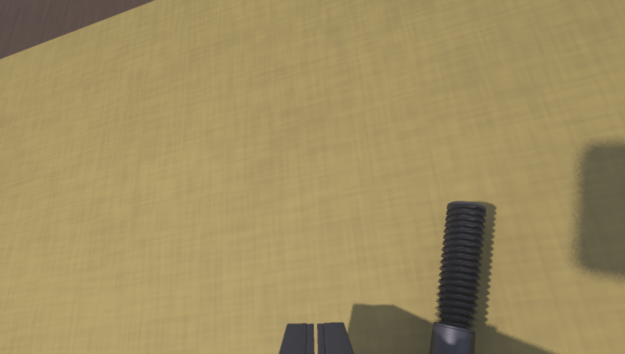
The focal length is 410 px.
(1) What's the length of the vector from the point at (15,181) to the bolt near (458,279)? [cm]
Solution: 30.2
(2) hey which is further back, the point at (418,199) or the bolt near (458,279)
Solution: point at (418,199)
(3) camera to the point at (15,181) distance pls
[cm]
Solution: 28.9
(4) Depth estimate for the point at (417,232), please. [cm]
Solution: 18.3
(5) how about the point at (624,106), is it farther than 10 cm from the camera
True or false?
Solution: true
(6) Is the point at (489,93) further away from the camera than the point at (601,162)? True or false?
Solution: true
